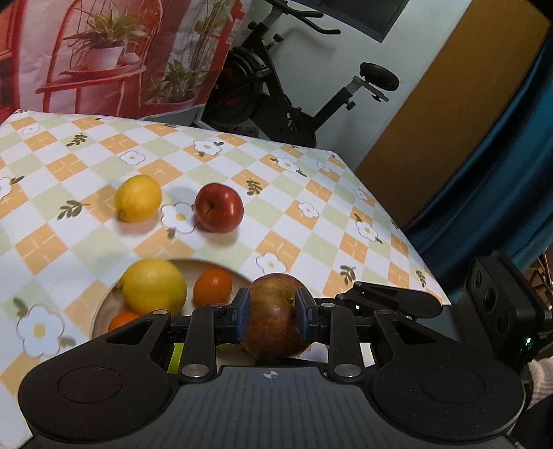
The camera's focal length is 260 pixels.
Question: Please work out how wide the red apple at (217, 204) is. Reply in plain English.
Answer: The estimated width of the red apple at (217, 204) is 0.063 meters.

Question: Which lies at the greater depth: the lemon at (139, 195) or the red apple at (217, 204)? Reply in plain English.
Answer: Of the lemon at (139, 195) and the red apple at (217, 204), the one sitting further away is the red apple.

